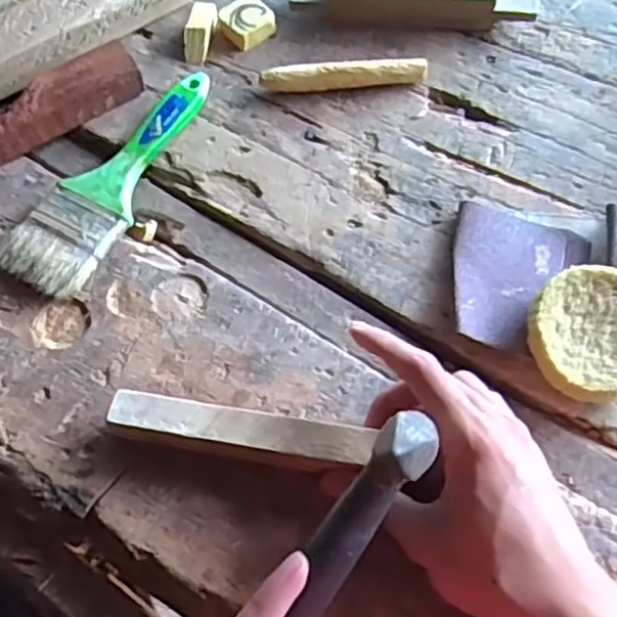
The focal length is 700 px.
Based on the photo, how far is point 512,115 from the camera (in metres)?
0.502

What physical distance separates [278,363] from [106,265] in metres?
0.134

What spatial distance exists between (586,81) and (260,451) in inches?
14.39

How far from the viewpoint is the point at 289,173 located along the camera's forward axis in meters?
0.483

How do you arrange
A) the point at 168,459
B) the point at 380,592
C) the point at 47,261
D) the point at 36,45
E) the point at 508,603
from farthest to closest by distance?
the point at 36,45 > the point at 47,261 > the point at 168,459 > the point at 380,592 > the point at 508,603

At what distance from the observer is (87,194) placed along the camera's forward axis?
1.532ft

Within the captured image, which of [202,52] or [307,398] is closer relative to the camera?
[307,398]

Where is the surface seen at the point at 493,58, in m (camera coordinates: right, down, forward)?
(0.142, -0.191, 0.531)

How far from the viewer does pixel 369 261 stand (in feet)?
1.479

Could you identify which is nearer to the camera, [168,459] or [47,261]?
[168,459]

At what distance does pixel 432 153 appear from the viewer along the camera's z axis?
1.614 ft

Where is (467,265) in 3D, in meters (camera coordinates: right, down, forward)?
(0.097, -0.026, 0.429)

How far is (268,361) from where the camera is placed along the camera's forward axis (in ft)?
1.376

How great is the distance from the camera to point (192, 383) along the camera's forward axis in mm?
413

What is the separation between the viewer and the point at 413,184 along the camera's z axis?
480 millimetres

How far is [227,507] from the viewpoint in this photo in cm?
37.4

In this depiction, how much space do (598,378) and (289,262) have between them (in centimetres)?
19.9

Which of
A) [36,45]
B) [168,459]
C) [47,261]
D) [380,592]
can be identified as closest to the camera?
[380,592]

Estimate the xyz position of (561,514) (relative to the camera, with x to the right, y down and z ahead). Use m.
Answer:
(0.117, 0.095, 0.326)

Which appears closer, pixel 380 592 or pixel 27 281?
pixel 380 592

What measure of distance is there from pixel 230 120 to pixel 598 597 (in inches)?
14.98

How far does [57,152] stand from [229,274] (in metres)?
0.172
